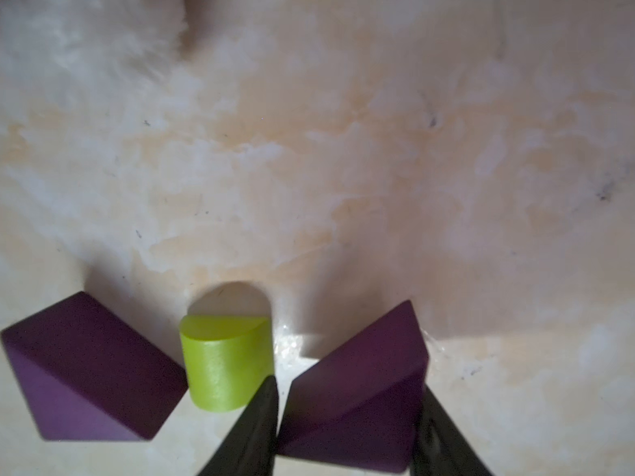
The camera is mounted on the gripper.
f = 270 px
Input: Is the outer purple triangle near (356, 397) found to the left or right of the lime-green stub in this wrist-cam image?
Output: right
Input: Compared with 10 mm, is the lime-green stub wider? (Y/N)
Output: Y.
